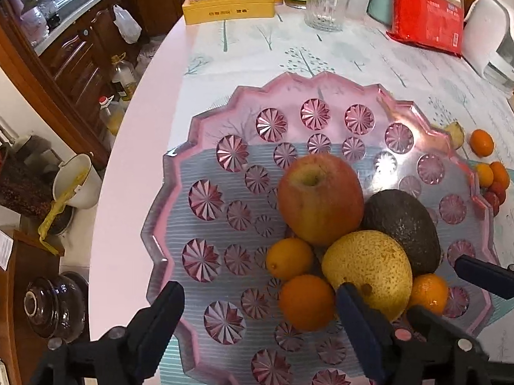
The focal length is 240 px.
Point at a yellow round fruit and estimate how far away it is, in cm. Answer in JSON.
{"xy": [289, 259], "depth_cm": 16.0}
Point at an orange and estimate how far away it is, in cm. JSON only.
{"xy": [307, 299], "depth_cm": 13.9}
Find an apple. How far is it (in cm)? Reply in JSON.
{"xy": [319, 191], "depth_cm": 14.9}
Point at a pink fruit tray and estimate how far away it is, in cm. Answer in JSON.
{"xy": [212, 224], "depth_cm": 16.6}
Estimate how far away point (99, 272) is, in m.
0.19
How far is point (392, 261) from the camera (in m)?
0.12
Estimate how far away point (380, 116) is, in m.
0.19
